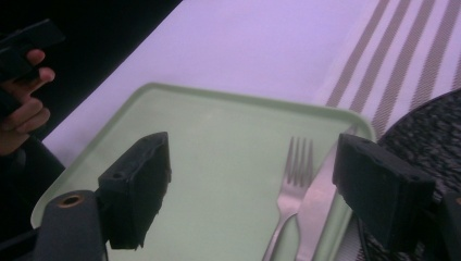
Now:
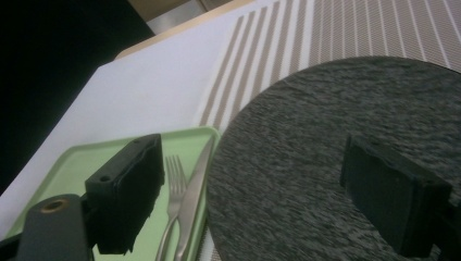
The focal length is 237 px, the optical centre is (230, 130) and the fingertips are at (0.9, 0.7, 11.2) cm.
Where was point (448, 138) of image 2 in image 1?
out of view
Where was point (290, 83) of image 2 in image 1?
out of view
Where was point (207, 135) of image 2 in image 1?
[344, 121]
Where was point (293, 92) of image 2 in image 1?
out of view
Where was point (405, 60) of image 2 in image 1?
out of view
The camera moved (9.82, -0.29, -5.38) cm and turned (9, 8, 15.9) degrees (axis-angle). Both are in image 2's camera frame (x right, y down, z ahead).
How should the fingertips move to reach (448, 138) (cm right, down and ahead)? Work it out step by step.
Same point in image 1: out of view, so can't triangulate
Depth ≈ 14.5 cm
Right of the camera ≈ 13.5 cm
Down from the camera ≈ 0.5 cm
From the fingertips = (right, down, depth) - fingertips = (13.5, 0.5, 14.5) - (0.9, 0.7, 11.2) = (12.6, -0.2, 3.3) cm
Is that point where the fingertips would close? no
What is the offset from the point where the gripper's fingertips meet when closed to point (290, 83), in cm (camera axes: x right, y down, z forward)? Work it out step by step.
Same point in image 1: out of view, so can't triangulate
Depth ≈ 23.9 cm
Right of the camera = (x - centre x) × depth / focal length = (290 - 230) × 23.9 / 237 = 6.1 cm
Down from the camera = (y - centre y) × depth / focal length = (83 - 130) × 23.9 / 237 = -4.7 cm
From the fingertips = (right, down, depth) - fingertips = (6.1, -4.7, 23.9) - (0.9, 0.7, 11.2) = (5.2, -5.4, 12.7) cm
Is that point where the fingertips would close? no
